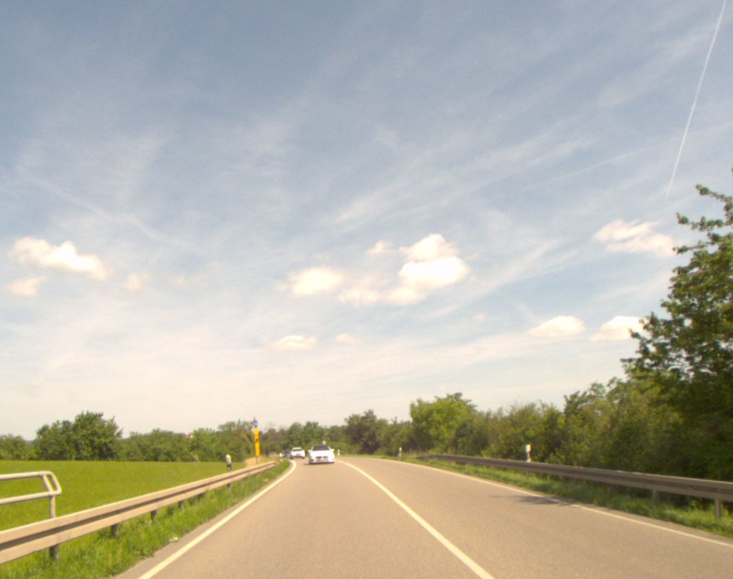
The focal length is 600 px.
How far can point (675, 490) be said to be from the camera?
11234 millimetres

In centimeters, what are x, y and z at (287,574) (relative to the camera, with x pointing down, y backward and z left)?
(356, -700, 100)

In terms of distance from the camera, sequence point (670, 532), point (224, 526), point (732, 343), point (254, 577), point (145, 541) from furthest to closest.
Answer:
point (732, 343) → point (224, 526) → point (670, 532) → point (145, 541) → point (254, 577)

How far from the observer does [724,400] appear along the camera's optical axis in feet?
45.1

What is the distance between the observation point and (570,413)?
25.3 metres

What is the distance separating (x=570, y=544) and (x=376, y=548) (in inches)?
118

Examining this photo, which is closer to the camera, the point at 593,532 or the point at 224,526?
the point at 593,532

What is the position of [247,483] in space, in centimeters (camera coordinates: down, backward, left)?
(699, -2093, 441)

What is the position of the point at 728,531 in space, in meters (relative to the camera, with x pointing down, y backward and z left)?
(3.92, -9.55, -5.92)

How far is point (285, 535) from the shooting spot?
1014 centimetres

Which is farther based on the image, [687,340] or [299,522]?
[687,340]

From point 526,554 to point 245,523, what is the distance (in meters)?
6.15

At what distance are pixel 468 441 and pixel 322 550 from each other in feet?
107

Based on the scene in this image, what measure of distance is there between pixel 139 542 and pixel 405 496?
9.89 metres

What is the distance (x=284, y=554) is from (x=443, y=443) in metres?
40.6

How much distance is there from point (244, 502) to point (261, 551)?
8170 millimetres

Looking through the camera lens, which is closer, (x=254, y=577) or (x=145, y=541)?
(x=254, y=577)

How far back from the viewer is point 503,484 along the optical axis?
2022cm

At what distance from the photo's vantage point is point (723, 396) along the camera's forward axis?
547 inches

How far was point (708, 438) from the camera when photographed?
13577mm

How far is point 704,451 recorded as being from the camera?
514 inches

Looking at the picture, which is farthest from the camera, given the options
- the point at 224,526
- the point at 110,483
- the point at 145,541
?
the point at 110,483

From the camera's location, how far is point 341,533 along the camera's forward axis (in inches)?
402
